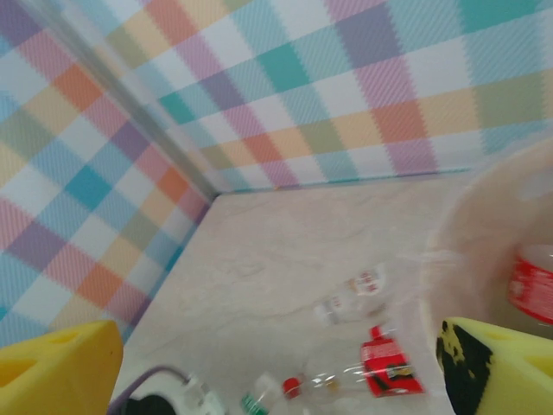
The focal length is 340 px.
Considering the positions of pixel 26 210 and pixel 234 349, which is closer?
pixel 234 349

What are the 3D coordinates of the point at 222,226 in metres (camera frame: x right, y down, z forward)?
(-0.140, 0.051, 0.952)

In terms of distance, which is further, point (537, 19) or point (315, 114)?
point (315, 114)

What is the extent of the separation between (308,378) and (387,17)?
576 millimetres

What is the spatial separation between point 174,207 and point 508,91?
0.851 m

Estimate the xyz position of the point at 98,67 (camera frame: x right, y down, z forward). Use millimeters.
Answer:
(-433, -354, 840)

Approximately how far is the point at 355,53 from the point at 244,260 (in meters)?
0.501

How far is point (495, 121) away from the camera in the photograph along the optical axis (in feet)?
1.874

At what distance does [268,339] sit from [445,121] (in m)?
0.513

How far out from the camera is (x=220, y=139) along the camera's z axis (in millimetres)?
907

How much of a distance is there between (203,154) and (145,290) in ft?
1.376

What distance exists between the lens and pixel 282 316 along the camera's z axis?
0.648 meters

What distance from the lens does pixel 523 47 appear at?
47.5 cm

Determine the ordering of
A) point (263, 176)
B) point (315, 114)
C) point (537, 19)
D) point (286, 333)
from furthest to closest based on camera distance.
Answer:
point (263, 176), point (315, 114), point (286, 333), point (537, 19)

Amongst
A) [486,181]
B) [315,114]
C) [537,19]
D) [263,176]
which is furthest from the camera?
[263,176]

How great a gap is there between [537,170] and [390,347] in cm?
27.8

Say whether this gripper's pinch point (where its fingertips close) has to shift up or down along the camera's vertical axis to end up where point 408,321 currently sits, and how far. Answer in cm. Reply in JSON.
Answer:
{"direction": "down", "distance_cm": 3.9}

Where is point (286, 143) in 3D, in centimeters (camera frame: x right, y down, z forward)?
(3.4, -15.6, 82.2)

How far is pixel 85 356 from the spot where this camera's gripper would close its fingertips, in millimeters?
47

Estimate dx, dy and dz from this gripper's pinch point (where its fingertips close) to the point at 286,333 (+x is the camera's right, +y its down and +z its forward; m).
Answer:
(0.024, 0.192, 0.526)

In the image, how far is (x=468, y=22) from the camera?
477mm

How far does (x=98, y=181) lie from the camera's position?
85.1 cm

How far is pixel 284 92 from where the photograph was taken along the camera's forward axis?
701mm

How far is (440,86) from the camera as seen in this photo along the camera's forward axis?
563 mm

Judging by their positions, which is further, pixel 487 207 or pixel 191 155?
pixel 191 155

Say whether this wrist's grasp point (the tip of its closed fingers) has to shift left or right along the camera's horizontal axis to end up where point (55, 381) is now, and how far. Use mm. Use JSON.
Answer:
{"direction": "left", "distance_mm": 45}

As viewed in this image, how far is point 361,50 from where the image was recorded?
56.9 cm
